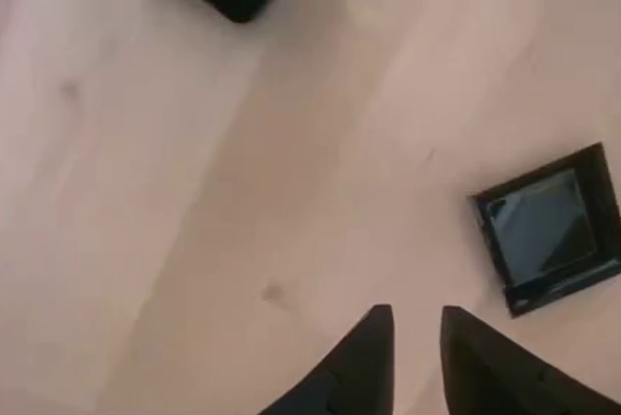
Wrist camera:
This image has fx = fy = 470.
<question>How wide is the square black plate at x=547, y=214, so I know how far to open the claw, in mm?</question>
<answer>61mm</answer>
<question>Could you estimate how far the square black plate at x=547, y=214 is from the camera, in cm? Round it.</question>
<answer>Estimated at 21cm.</answer>
